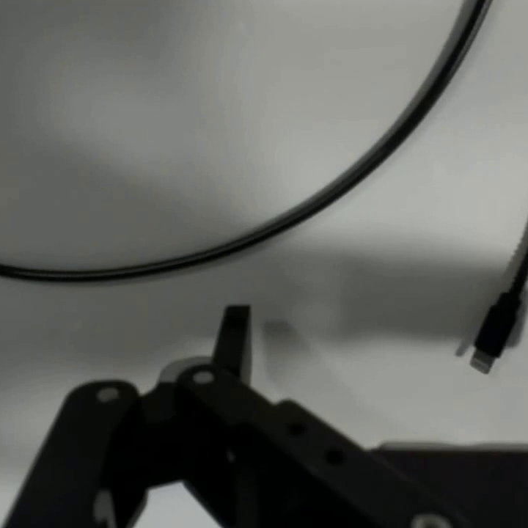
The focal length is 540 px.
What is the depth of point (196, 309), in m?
0.17
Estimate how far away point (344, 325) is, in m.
0.17
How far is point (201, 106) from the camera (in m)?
0.15
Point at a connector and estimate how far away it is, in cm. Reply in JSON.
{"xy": [497, 325], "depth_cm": 16.5}
